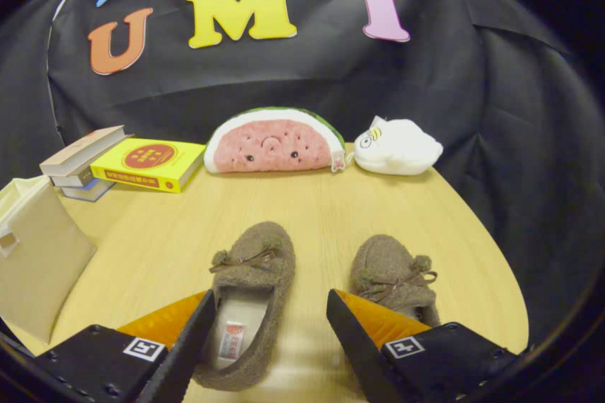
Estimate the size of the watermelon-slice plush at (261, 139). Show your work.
True size ≈ 27.3 cm
Edges: (209, 140), (342, 139)
Apparent size = sqrt((342 - 209)^2 + (140 - 139)^2) = 133 px
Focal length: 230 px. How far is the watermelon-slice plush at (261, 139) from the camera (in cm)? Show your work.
Distance = focal length * true size / apparent size = 230 * 27.3 / 133 = 47.2 cm
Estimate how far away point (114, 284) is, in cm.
23.8
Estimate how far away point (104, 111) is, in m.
0.69
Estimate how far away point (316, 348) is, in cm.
17.8
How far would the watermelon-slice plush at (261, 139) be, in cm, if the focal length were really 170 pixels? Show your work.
Distance = focal length * true size / apparent size = 170 * 27.3 / 133 = 34.9 cm
